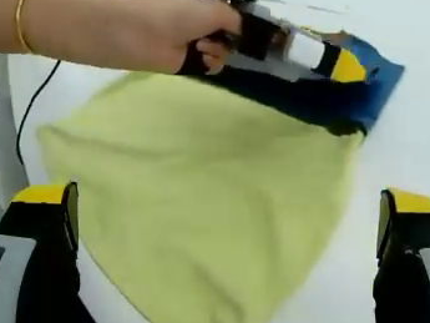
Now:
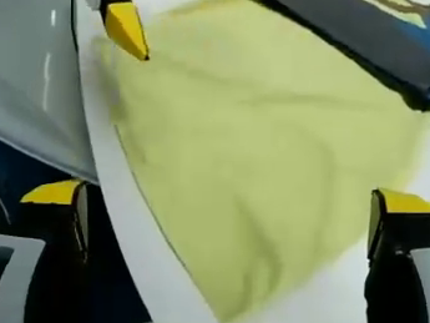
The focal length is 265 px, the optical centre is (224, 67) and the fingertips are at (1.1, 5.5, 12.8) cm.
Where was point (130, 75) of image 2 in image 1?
[70, 162]
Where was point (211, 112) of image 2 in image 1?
[148, 186]
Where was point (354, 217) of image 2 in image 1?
[302, 253]
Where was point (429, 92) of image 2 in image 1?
[352, 115]
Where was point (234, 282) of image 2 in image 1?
out of view
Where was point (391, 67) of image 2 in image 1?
[311, 102]
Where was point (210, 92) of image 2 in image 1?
[143, 168]
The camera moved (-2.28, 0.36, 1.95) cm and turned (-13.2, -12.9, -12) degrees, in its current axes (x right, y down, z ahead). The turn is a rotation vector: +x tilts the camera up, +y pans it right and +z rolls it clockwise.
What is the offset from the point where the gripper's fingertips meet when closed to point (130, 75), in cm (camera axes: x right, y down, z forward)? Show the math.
In image 1: (70, 162)
Lens distortion: too large to triangulate
Estimated depth ≈ 29.0 cm
Right of the camera ≈ -10.8 cm
Down from the camera ≈ 0.9 cm
From the fingertips = (right, down, depth) − fingertips = (-10.8, 0.9, 29.0) − (1.1, 5.5, 12.8) = (-11.9, -4.6, 16.2) cm
Between the fingers? no
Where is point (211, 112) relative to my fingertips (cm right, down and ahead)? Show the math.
In image 1: (148, 186)
Lens distortion: too large to triangulate
Estimated depth ≈ 23.6 cm
Right of the camera = (x − centre x) × depth / focal length = (211 − 224) × 23.6 / 265 = -1.2 cm
Down from the camera = (y − centre y) × depth / focal length = (112 − 67) × 23.6 / 265 = 4.0 cm
From the fingertips = (right, down, depth) − fingertips = (-1.2, 4.0, 23.6) − (1.1, 5.5, 12.8) = (-2.3, -1.5, 10.8) cm
Between the fingers? no
